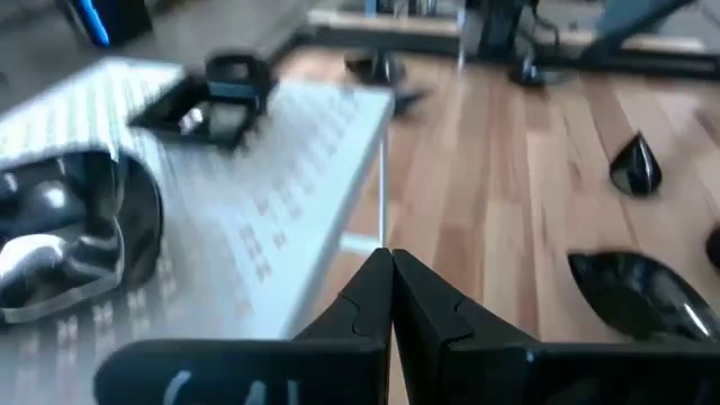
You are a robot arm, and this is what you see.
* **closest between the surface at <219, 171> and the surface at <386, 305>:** the surface at <386, 305>
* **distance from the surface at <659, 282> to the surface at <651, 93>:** 16 inches
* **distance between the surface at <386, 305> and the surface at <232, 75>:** 8 inches
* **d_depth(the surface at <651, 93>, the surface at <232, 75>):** 13 inches
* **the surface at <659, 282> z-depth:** 11 inches
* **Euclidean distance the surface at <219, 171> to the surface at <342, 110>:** 3 inches
